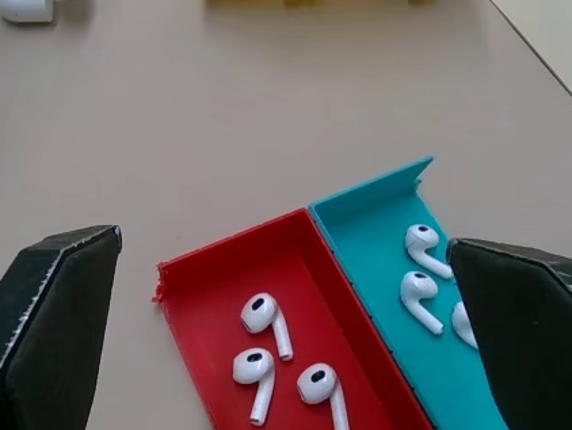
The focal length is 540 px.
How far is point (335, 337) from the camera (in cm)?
23.1
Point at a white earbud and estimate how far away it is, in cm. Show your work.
Position in the image: (317, 381)
Edge pixels: (304, 370), (346, 414)
Apparent size = √((346 - 304)² + (414 - 370)²) = 61 px
Real size ≈ 2.4 cm
Distance = focal length · real size / apparent size = 540 · 2.4 / 61 = 21.2 cm
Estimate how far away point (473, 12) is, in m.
0.35
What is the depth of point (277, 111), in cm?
29.3
